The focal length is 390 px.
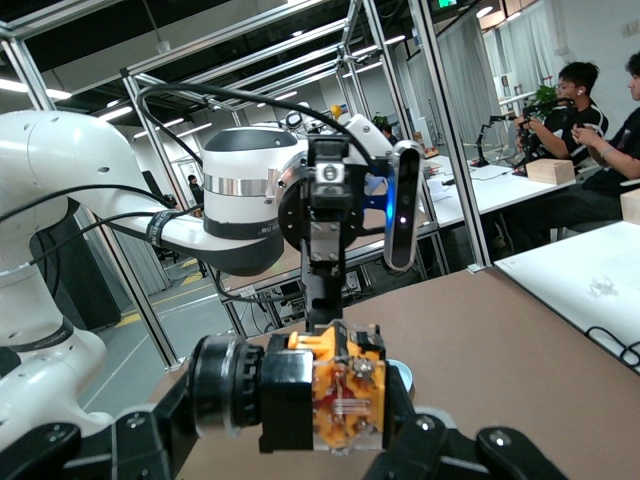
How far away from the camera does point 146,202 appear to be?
0.471m

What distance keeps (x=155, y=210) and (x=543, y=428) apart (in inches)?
28.04

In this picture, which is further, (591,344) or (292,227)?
(591,344)

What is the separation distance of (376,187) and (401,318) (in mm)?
876

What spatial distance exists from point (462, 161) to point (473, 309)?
1.573 ft

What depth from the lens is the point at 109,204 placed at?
18.06 inches

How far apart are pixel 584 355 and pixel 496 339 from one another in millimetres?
186

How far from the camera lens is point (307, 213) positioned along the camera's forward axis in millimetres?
335

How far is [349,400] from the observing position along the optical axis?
0.124 m

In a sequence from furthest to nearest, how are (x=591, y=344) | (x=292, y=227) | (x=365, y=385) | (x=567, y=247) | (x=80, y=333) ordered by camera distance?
1. (x=567, y=247)
2. (x=591, y=344)
3. (x=80, y=333)
4. (x=292, y=227)
5. (x=365, y=385)

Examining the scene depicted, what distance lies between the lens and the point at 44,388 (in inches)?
25.03

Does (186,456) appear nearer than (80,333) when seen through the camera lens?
Yes

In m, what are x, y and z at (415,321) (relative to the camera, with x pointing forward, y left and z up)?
(1.128, -0.271, -0.233)

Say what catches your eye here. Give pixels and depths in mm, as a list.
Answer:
- switch (324, 399): 123 mm

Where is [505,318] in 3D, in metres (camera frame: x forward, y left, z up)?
(0.992, -0.472, -0.199)

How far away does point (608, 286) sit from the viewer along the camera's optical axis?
0.967m

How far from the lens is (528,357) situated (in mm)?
834

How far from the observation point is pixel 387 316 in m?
1.210
